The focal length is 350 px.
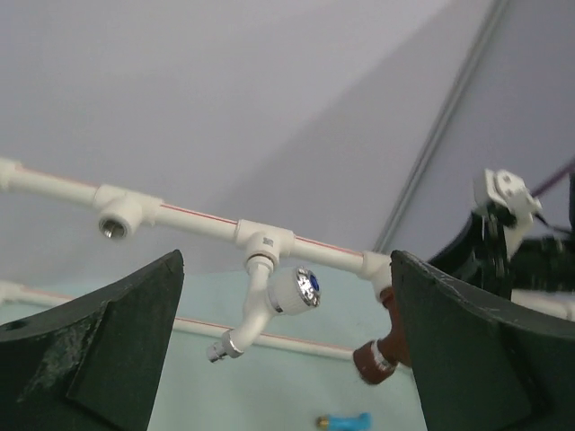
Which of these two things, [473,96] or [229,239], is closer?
[229,239]

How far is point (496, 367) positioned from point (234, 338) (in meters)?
0.245

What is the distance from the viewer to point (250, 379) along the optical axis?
674 millimetres

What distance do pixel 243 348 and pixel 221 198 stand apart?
21.59 inches

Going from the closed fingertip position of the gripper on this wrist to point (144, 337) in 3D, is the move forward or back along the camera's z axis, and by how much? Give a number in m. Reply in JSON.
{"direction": "back", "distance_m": 0.039}

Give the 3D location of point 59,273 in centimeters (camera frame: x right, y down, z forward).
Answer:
(-49.0, 11.7, 73.7)

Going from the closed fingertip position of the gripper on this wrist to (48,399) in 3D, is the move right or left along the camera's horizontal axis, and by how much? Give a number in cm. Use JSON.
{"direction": "left", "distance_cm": 4.5}

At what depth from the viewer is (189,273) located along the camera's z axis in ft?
2.904

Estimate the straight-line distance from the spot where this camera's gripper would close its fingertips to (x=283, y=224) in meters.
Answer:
0.790

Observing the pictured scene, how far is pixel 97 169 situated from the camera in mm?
648

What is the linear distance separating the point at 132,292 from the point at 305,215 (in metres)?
0.856

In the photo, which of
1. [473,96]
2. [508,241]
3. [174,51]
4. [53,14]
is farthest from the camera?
[473,96]

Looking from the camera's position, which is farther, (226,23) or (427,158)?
(427,158)

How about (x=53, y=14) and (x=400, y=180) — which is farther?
(x=400, y=180)

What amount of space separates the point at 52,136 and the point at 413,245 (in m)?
0.933

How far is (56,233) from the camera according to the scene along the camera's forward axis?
2.246 ft

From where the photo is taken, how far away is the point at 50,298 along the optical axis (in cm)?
70.1

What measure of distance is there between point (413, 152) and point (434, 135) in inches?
2.79

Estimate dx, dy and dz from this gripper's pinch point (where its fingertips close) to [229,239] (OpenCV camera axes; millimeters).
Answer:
(-67, 6, 245)

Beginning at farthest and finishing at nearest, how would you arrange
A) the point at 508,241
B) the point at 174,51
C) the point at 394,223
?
1. the point at 394,223
2. the point at 174,51
3. the point at 508,241

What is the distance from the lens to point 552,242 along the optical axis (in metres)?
0.345

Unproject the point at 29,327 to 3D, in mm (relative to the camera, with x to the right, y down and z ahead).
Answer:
(-55, 23, 74)

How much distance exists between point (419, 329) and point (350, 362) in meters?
0.723

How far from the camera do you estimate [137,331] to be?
10.5cm

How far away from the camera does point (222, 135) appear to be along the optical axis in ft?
2.367

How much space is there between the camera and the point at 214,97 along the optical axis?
672mm

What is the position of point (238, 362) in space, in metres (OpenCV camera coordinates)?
(-0.104, 0.288, 0.700)
